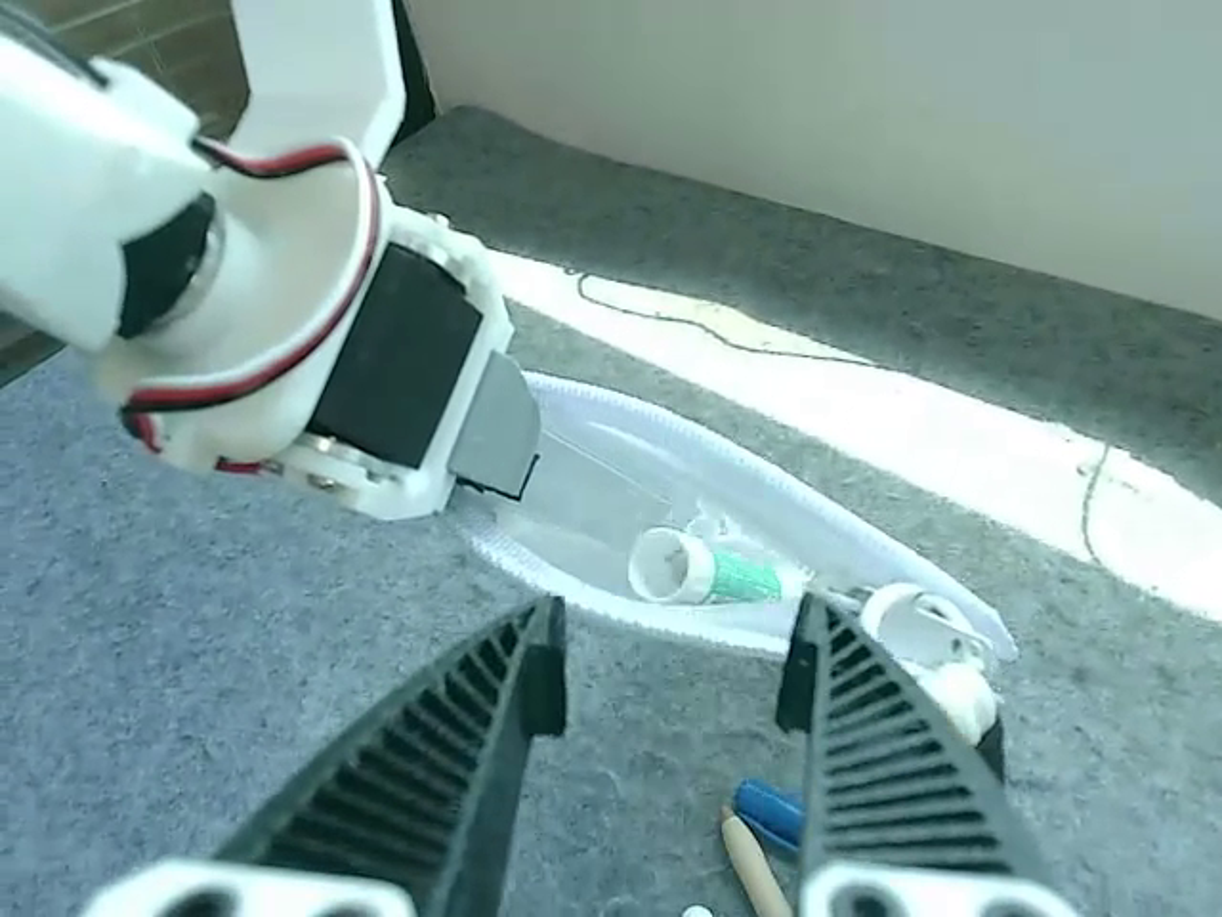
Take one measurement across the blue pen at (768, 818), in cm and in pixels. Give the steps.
True span ≈ 1.6 cm
Endpoints: (760, 834), (782, 791)
Span in pixels = √((782 - 760)² + (834 - 791)²) = 48 px
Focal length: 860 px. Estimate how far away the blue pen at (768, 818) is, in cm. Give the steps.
Depth = focal length · true span / span in pixels = 860 · 1.6 / 48 = 28.7 cm
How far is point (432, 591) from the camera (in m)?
0.397
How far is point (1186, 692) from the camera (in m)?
0.311
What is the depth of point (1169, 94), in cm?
38.3
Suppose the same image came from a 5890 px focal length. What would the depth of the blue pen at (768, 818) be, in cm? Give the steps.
Depth = focal length · true span / span in pixels = 5890 · 1.6 / 48 = 196.3 cm
